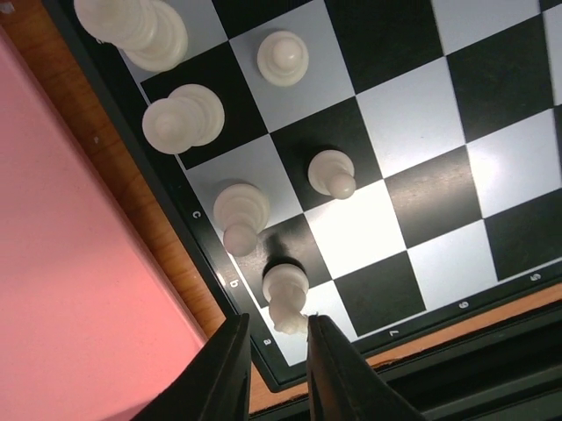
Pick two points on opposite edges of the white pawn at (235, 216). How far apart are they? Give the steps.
Physical size ≈ 1.8 cm
Opposite edges: (213, 206), (262, 229)
Size in the image = √((262 - 213)² + (229 - 206)²) = 54 px
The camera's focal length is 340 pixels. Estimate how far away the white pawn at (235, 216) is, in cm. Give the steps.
Depth = focal length × physical size / size in the image = 340 × 1.8 / 54 = 11.3 cm
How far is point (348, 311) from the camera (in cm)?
14.3
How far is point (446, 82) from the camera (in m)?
0.114
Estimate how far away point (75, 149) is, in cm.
11.8
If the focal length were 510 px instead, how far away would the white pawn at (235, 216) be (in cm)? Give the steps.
Depth = focal length × physical size / size in the image = 510 × 1.8 / 54 = 17.0 cm
